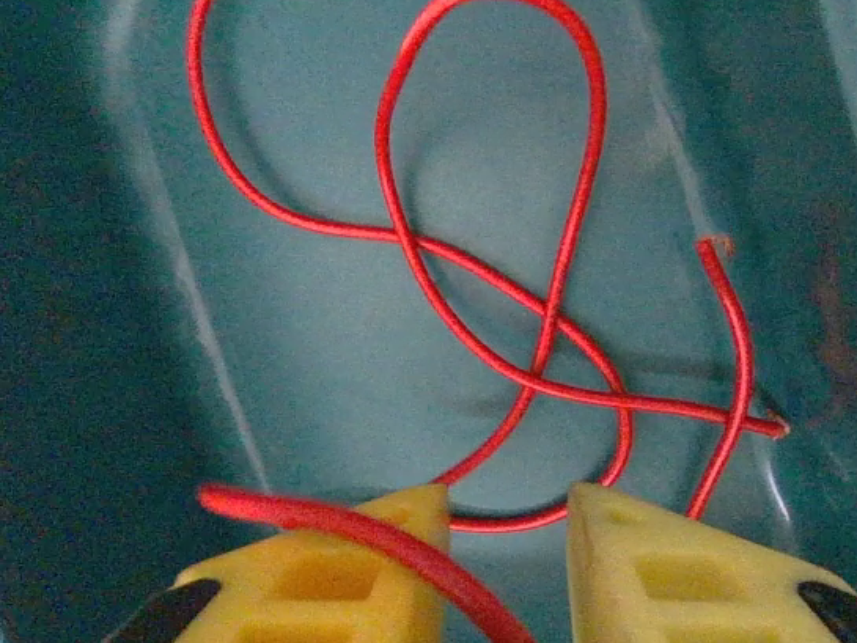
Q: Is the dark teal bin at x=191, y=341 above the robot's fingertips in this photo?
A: Yes.
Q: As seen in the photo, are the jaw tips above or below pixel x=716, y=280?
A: The jaw tips appear below pixel x=716, y=280 in the photo.
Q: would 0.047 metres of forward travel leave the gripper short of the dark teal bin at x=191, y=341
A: Yes.
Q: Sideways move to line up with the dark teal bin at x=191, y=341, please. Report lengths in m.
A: It's 0.084 metres to the left.
